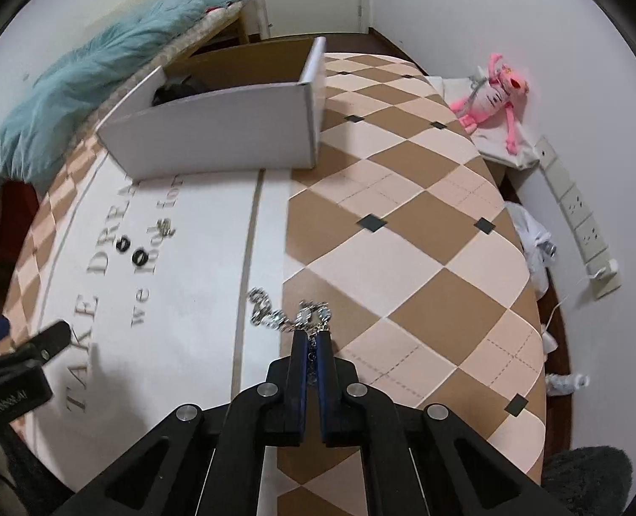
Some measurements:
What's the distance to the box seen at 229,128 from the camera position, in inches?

Depth: 5.9 in.

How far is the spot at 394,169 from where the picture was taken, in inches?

7.1 in from the camera.

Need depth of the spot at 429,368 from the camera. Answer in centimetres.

I'd say 11.8 cm.

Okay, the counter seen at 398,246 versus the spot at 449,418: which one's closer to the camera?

Going with the spot at 449,418.

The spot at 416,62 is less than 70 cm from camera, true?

No

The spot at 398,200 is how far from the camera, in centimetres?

It's 16.7 cm away.

